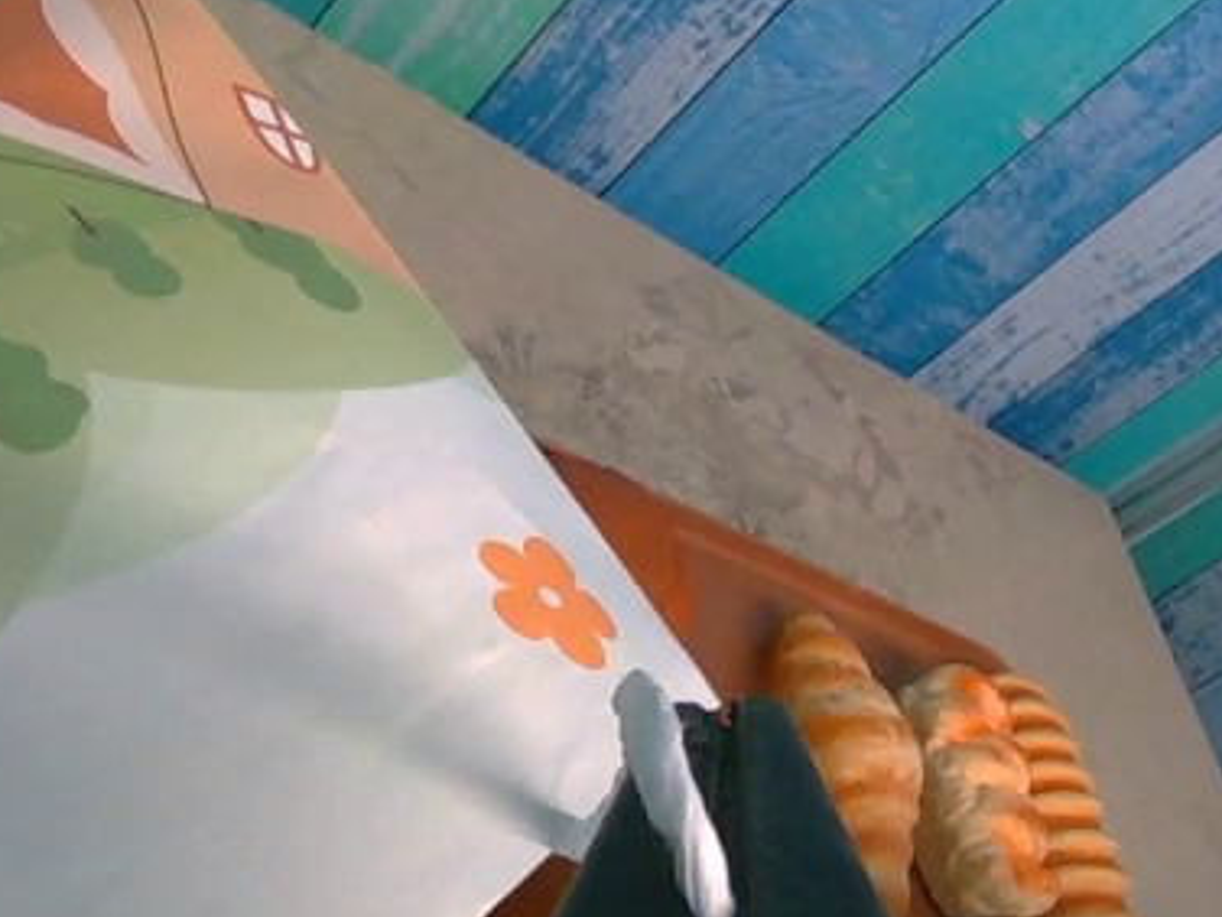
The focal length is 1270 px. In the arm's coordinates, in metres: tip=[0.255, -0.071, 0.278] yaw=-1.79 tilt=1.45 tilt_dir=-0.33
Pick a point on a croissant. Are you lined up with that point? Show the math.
Croissant: at (859, 739)
Where the gripper would land if it went straight down: below the image
Gap right in the image: about 0.274 m
Gap up in the image: about 0.251 m
Image right, in the arm's axes = (cos(yaw), sin(yaw)) = (cos(-1.79), sin(-1.79)) = (-0.217, -0.976)
Image up, in the arm's axes = (-sin(yaw), cos(yaw)) = (0.976, -0.217)
Move = gap right * image right + gap up * image up = 0.274 * (-0.217, -0.976) + 0.251 * (0.976, -0.217) = (0.186, -0.322) m
Target = tip + move = (0.255, -0.071) + (0.186, -0.322) = (0.441, -0.393) m
Length of the move = sqrt(0.186^2 + (-0.322)^2) = 0.372 m
Lined up (within 0.02 m)? 0.372 >= 0.02, so no
